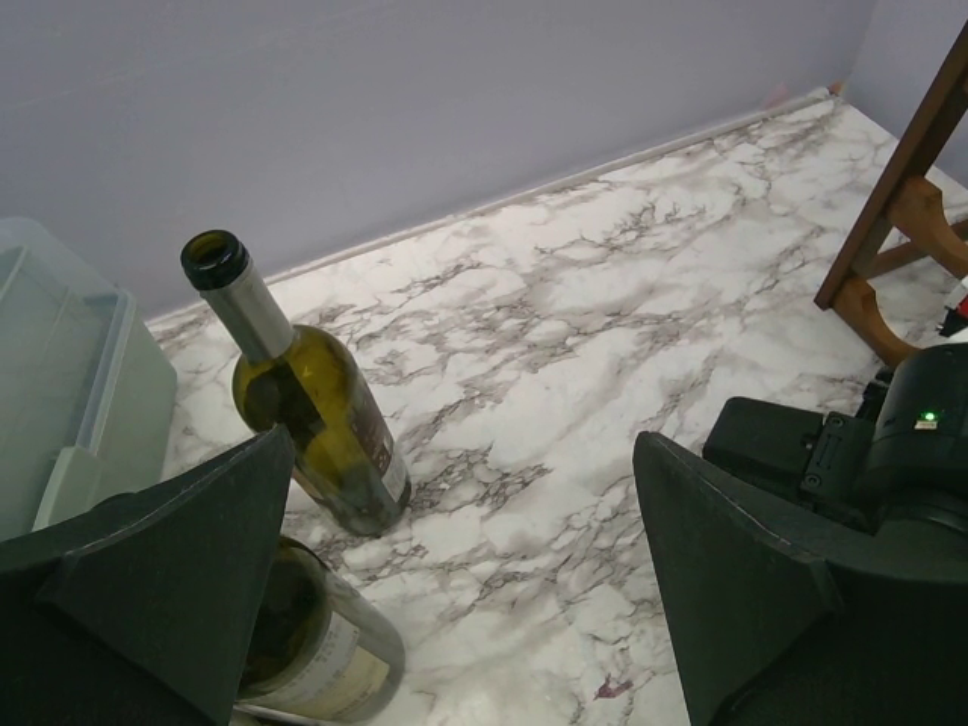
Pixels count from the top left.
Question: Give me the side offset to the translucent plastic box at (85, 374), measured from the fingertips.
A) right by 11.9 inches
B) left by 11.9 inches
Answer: B

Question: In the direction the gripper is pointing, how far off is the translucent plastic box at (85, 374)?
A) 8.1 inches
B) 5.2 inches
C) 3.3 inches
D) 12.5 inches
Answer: A

